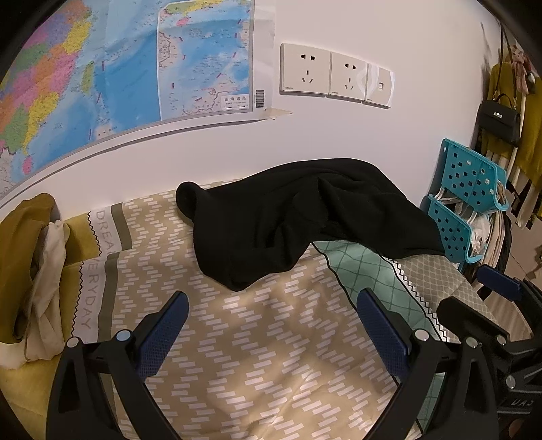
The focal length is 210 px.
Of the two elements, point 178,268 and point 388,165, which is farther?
point 388,165

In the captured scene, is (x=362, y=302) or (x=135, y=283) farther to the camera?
(x=135, y=283)

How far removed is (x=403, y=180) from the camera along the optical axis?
47.1 cm

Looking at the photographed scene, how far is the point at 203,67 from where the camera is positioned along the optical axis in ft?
0.65

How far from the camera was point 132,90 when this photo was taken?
0.587 feet

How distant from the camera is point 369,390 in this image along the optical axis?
0.426 feet

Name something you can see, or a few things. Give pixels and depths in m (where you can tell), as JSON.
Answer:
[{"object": "white wall", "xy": [338, 135], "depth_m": 0.332}, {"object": "map", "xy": [101, 85]}, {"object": "black garment", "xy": [305, 220], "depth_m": 0.229}]

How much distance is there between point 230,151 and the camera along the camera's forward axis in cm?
29.0

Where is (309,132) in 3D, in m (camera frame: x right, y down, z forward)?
(0.062, -0.163, 0.312)

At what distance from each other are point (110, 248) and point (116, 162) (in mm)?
140

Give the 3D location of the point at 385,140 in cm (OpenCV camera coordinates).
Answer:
(24.6, -19.8, 37.1)

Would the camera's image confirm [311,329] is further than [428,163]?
No

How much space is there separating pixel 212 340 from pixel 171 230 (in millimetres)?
182

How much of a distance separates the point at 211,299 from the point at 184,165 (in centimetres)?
19.5

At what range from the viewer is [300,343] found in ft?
0.55

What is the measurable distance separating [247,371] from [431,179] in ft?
2.38

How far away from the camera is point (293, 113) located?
0.930 feet

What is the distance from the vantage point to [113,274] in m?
0.21
